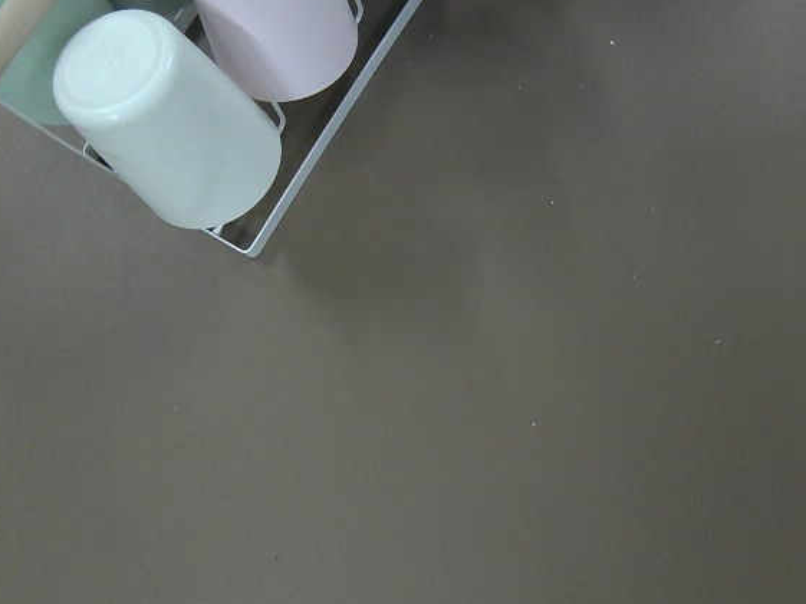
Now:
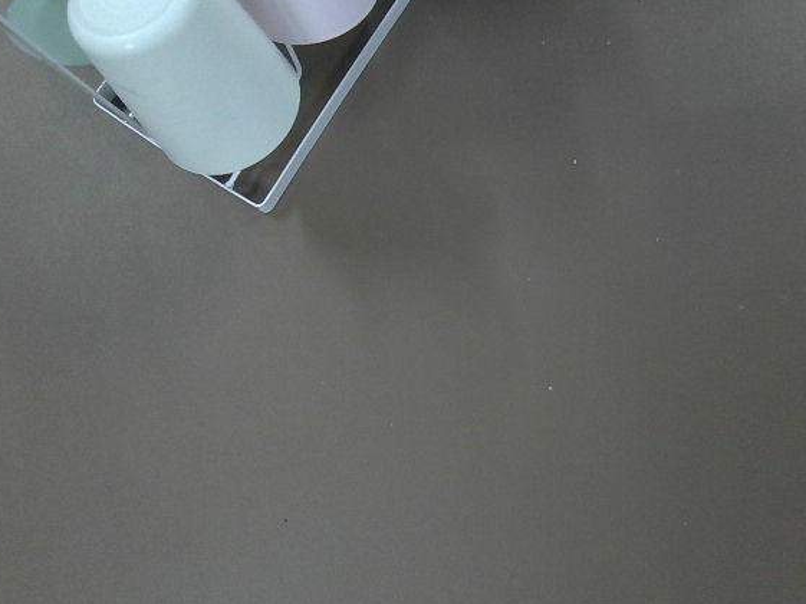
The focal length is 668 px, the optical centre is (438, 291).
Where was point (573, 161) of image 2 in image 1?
[551, 202]
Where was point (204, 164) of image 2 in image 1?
[190, 220]
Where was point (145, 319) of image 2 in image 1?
[136, 365]
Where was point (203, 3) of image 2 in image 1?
[183, 74]
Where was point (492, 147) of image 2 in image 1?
[471, 190]
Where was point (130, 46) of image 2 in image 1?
[113, 118]
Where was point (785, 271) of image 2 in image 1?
[759, 305]
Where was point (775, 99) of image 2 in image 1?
[745, 138]
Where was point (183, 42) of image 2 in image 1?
[164, 111]
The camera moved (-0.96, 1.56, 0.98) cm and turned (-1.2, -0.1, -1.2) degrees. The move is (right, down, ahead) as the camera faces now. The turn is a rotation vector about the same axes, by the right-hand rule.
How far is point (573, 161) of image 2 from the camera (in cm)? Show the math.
Same point in image 1: (551, 202)
Lens distortion: small
Corrected for the turn = (551, 202) rotated by (1.2, 0.1, 1.2) degrees = (555, 190)
Disparity in y = 190 - 161 = 29 px
Pixels from centre = 190 - 291 = -101 px
Depth = (focal length × move down - pixels from centre × move ahead) / disparity = (668 × 1.56 - (-101) × 0.98) / 29 = (1042.08 - (-98.98)) / 29 = 1141.06 / 29 = 39.3 cm
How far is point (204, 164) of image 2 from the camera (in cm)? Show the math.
Same point in image 1: (190, 220)
Lens distortion: small
Corrected for the turn = (190, 220) rotated by (1.2, 0.1, 1.2) degrees = (192, 201)
Disparity in y = 201 - 164 = 37 px
Pixels from centre = 201 - 291 = -90 px
Depth = (focal length × move down - pixels from centre × move ahead) / disparity = (668 × 1.56 - (-90) × 0.98) / 37 = (1042.08 - (-88.2)) / 37 = 1130.28 / 37 = 30.5 cm
